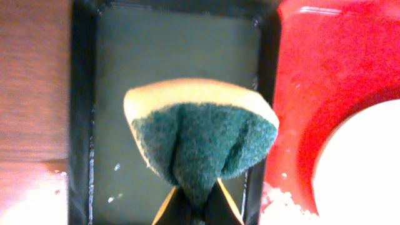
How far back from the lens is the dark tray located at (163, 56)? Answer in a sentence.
The depth is 22.0 cm.
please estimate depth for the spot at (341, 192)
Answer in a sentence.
It's roughly 24.7 cm from the lens.
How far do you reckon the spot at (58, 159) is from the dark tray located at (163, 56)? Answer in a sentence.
That's roughly 16.8 cm.
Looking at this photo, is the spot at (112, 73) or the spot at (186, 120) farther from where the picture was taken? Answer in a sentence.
It would be the spot at (112, 73).
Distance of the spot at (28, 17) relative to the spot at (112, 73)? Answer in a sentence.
My estimate is 10.6 cm.
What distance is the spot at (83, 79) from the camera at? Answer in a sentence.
It's 19.8 cm away.
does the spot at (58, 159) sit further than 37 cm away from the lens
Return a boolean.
False
